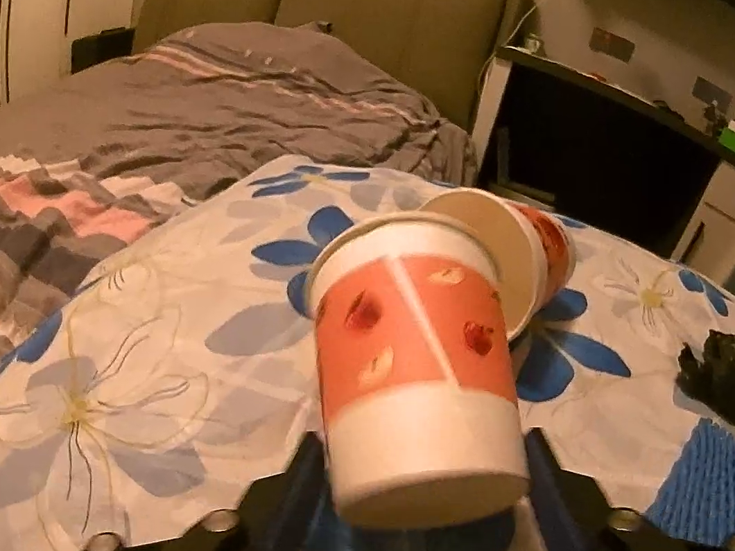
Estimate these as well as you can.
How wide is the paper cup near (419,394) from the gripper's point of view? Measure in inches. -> It measures about 2.1 inches.
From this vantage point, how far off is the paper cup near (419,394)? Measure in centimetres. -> Somewhere near 9.9 centimetres.
